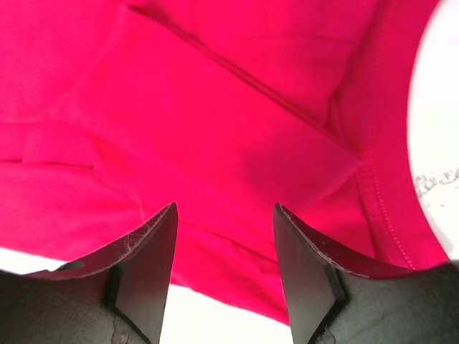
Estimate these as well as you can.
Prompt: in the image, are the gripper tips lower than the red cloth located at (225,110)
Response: yes

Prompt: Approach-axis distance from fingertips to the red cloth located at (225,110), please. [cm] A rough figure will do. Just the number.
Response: 6

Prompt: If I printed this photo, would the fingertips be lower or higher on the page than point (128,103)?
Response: lower

